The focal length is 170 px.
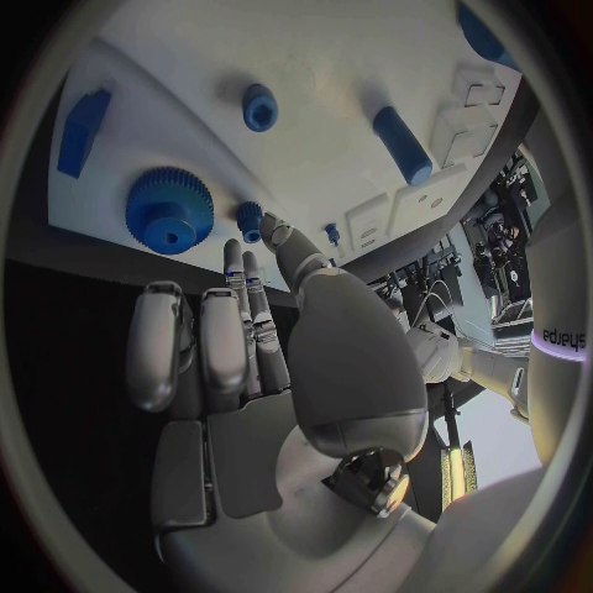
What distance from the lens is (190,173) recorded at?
8.2 centimetres

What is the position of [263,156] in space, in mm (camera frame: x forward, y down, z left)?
(85, -66, 17)

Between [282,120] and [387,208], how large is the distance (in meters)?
0.162

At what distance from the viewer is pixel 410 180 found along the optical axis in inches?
2.58

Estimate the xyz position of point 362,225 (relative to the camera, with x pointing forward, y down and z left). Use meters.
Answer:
(0.192, -0.071, -0.089)

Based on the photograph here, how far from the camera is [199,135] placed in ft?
0.214

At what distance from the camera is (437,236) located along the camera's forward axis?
1.235ft

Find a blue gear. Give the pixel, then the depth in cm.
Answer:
(168, 209), 7.8 cm

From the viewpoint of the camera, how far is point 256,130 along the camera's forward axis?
5.3cm

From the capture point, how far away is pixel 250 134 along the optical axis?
0.069 metres

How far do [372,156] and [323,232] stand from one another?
0.338 ft

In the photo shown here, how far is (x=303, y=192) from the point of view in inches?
4.96

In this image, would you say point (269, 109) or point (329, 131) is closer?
point (269, 109)

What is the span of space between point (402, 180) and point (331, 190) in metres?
0.090

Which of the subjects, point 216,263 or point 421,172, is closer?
point 421,172

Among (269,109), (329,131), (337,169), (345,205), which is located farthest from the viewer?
(345,205)

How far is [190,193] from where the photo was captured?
0.081m

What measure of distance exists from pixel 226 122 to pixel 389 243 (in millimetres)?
348
